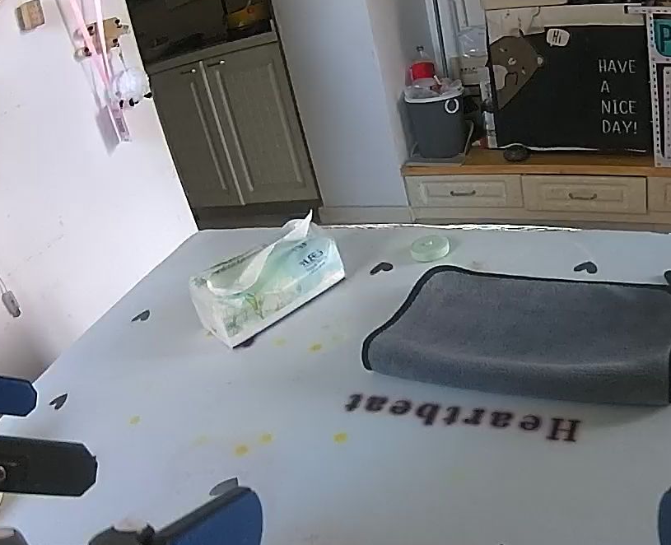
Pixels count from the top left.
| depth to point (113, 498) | 548 mm |
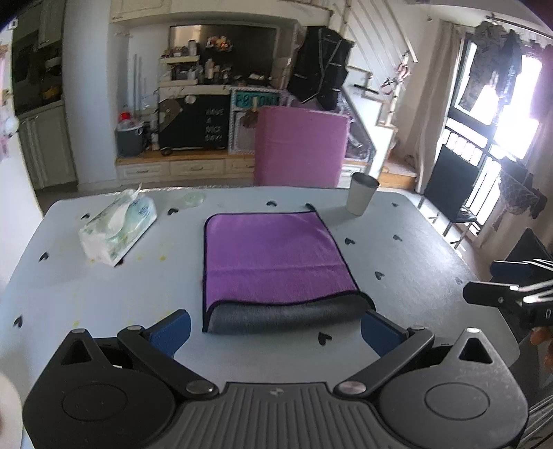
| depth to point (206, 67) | 1607 mm |
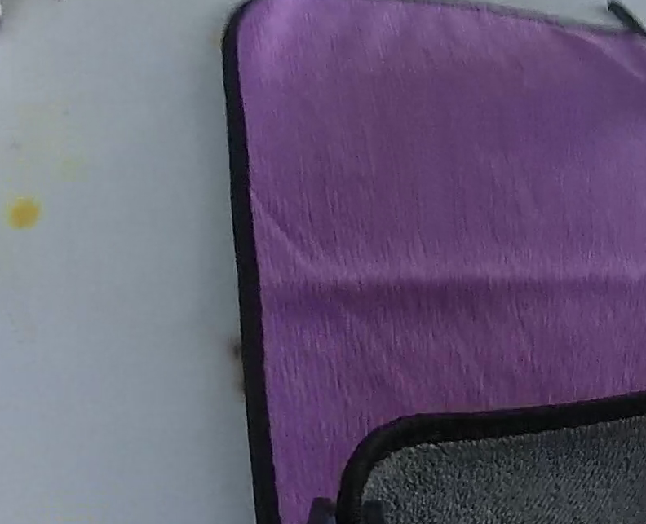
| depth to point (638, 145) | 299 mm |
